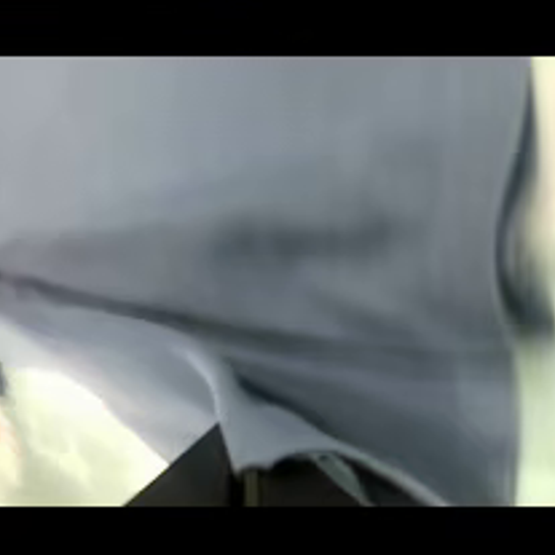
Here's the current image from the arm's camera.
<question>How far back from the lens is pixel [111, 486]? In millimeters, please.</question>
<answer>425 millimetres</answer>
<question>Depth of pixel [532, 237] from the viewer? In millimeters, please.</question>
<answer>173 millimetres</answer>
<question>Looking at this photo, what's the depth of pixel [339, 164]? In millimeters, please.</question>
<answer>204 millimetres</answer>
